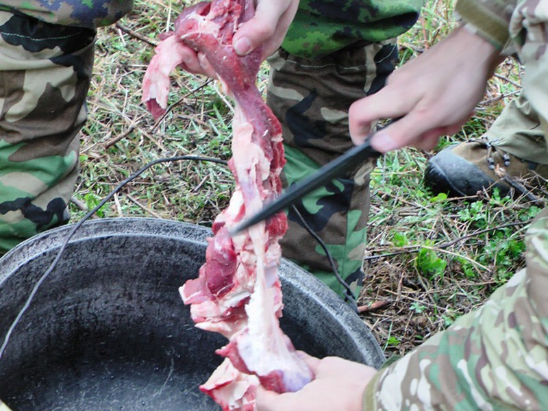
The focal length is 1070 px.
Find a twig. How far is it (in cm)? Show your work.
Pixel: (444, 244)
Endpoints: (365, 260), (531, 220)
Apparent size = √((531 - 365)² + (260 - 220)²) = 171 px
True size ≈ 26.4 cm
Depth = focal length · true size / apparent size = 1070 · 26.4 / 171 = 165.2 cm
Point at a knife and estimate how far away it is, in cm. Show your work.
Pixel: (312, 183)
Endpoints: (229, 233), (372, 147)
Apparent size = √((372 - 229)² + (233 - 147)²) = 167 px
True size ≈ 15.4 cm
Depth = focal length · true size / apparent size = 1070 · 15.4 / 167 = 98.7 cm
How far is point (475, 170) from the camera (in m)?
1.781
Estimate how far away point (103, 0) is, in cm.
131.4
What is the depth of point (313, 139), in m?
1.491
